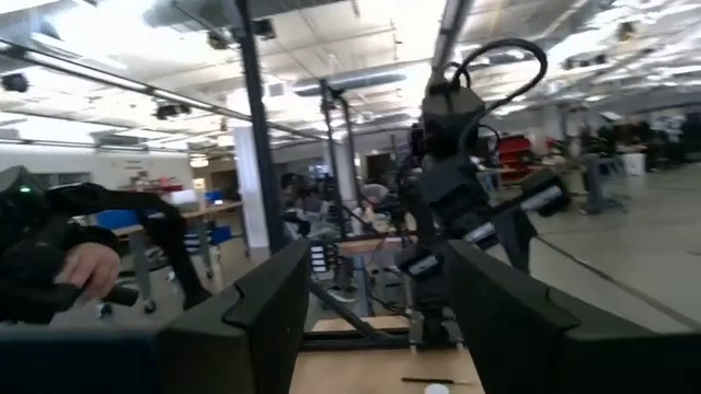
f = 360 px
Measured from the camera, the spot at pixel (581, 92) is 5.50m away.
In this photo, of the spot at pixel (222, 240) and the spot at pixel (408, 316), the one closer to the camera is the spot at pixel (408, 316).
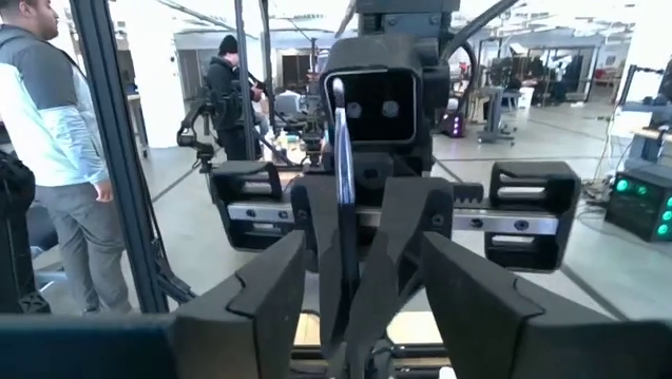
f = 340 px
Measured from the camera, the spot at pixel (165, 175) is 4.51m away.
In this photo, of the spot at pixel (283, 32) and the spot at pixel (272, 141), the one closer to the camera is the spot at pixel (272, 141).
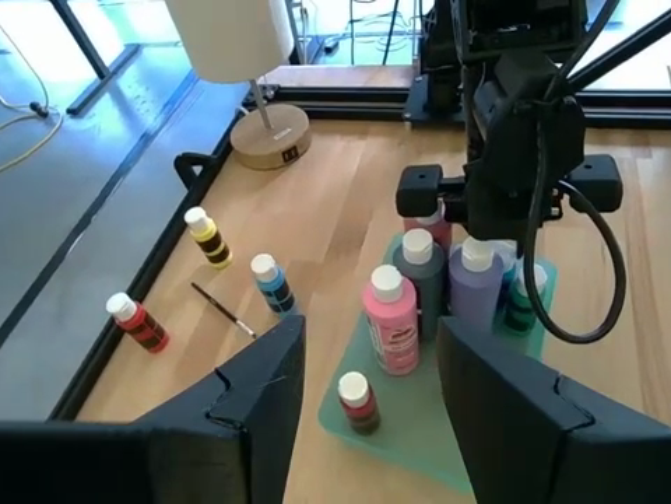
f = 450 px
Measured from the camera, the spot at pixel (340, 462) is 0.46m away.
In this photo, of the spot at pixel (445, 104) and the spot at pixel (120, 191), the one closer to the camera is the spot at pixel (445, 104).
